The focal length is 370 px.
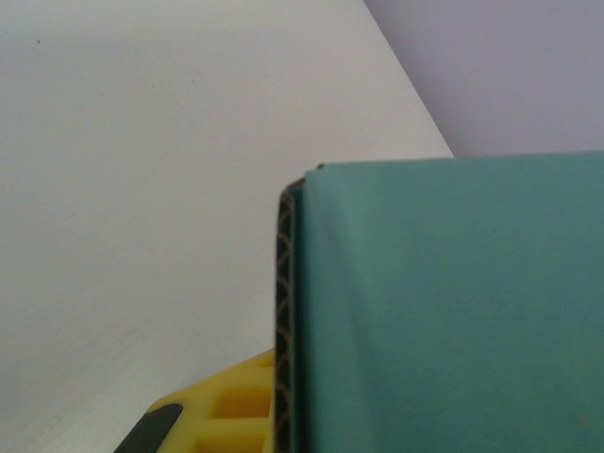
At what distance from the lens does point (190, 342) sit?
156 mm

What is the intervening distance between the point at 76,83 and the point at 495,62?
58.2 cm

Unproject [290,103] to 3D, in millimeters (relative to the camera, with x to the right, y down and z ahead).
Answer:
(-7, -98, 294)

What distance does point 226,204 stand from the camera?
202mm

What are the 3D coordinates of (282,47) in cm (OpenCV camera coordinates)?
(-1.4, -15.6, 32.1)

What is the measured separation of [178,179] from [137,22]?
9.9cm

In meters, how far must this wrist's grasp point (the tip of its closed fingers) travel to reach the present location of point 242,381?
0.025

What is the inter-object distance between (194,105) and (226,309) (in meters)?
0.119

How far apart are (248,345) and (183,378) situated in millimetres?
37

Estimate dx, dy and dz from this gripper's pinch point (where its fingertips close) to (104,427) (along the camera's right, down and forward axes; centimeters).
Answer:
(-6.7, 3.3, 2.9)

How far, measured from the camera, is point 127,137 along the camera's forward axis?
17.3 cm

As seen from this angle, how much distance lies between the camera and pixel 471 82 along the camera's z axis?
0.577 m

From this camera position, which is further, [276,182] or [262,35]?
[262,35]

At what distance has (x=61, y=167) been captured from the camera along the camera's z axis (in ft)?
0.477

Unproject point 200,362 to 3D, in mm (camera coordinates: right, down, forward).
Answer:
(-42, 57, 156)

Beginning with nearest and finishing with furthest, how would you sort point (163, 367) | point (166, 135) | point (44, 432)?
point (44, 432) < point (163, 367) < point (166, 135)

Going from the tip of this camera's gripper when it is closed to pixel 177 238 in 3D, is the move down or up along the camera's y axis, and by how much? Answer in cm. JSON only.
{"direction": "up", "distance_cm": 2.9}

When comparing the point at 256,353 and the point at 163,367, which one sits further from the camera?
the point at 256,353

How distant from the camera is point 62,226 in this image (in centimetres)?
13.7

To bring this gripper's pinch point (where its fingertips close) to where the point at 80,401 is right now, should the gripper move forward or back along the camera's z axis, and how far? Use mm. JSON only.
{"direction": "forward", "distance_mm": 27}

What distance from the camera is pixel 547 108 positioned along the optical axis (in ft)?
1.784

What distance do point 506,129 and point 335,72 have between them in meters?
0.350

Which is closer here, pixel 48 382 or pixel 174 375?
pixel 48 382

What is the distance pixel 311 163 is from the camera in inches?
11.09

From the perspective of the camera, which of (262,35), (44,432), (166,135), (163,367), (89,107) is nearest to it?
(44,432)

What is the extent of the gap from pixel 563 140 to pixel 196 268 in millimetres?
602

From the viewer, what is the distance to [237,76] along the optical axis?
0.839 ft
